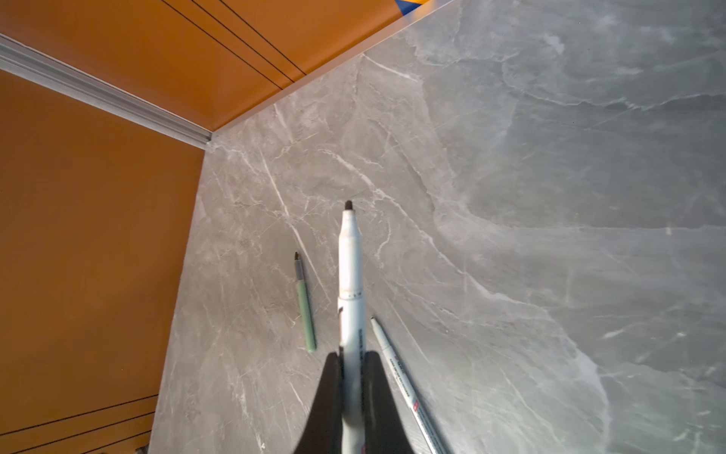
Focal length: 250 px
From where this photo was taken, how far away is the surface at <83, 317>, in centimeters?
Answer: 52 cm.
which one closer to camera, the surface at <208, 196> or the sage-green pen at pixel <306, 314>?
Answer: The sage-green pen at pixel <306, 314>.
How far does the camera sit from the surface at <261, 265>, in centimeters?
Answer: 41 cm.
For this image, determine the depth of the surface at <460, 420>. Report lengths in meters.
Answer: 0.20 m.
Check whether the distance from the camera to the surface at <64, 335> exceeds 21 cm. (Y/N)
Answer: Y.
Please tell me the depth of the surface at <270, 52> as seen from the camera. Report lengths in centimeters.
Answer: 43 cm.
